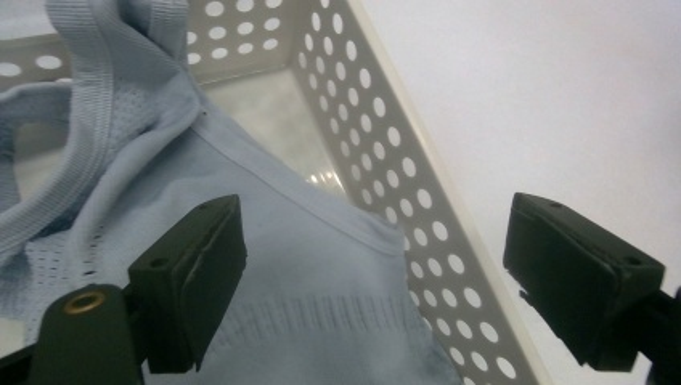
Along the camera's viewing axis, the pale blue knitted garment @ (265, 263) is 150 millimetres out.
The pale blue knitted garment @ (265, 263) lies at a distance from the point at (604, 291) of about 118 millimetres.
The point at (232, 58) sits 199 millimetres from the camera.
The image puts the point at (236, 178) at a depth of 166 millimetres.
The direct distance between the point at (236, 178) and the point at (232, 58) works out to 78 millimetres.
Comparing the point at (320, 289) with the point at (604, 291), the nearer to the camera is the point at (604, 291).
